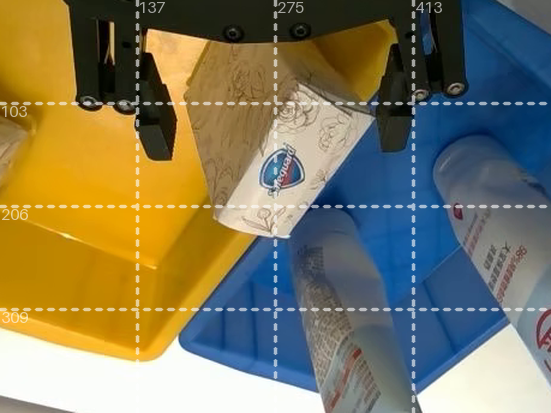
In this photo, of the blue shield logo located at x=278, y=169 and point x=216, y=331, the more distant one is point x=216, y=331.
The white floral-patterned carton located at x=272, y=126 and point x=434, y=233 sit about 22.5 cm from each other.
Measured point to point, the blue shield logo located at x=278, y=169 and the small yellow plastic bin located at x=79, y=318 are 16.7 cm apart.
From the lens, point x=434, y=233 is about 33.2 cm away.
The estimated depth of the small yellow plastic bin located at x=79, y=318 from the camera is 26.4 cm.
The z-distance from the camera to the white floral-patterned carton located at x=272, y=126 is 14.3 cm.
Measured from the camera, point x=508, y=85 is 26.8 cm away.
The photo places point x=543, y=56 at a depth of 18.6 cm.
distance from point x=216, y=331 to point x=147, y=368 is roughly 14.3 cm
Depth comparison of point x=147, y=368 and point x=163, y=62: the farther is point x=147, y=368.
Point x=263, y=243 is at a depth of 23.5 cm.
